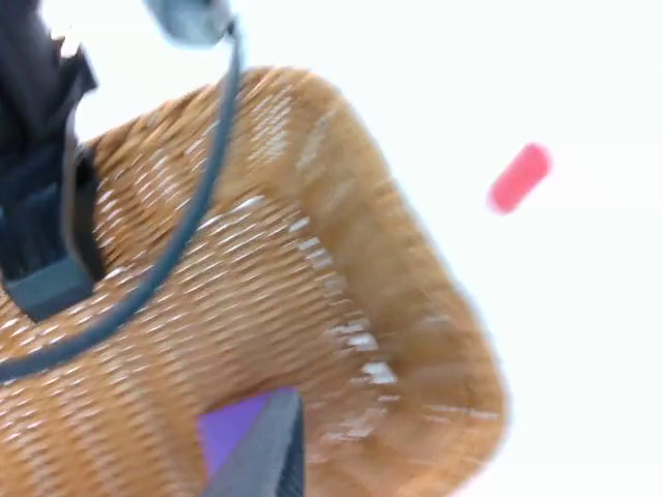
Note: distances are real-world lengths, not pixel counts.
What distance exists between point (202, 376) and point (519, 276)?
242mm

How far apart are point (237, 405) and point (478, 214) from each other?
23.3 centimetres

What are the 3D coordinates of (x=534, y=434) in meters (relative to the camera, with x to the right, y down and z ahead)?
(0.138, 0.114, 0.432)

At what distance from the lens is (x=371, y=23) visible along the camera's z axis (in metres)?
0.538

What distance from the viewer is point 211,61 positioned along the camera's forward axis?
0.497 m

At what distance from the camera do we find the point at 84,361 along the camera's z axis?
39.5 cm

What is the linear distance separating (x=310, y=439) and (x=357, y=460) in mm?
36

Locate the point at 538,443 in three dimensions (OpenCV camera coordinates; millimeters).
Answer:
(140, 120, 430)

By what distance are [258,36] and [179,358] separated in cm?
27.2

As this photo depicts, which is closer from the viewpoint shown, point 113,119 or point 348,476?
point 348,476

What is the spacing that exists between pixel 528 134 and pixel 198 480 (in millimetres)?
369

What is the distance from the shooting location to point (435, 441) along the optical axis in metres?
0.357

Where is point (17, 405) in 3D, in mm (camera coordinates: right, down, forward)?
(-187, 83, 380)

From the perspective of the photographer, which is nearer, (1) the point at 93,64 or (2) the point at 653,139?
(1) the point at 93,64

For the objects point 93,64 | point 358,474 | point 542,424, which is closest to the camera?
point 358,474

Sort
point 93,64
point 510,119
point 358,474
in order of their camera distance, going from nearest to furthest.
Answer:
point 358,474 → point 93,64 → point 510,119

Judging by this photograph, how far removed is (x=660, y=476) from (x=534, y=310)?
0.456 feet

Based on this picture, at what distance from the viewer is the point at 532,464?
424 millimetres

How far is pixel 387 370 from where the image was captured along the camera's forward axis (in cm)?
41.2

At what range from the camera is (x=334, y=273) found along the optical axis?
42.1 centimetres

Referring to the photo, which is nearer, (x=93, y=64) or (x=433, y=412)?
(x=433, y=412)

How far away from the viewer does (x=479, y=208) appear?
0.490 meters

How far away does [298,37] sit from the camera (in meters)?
0.520
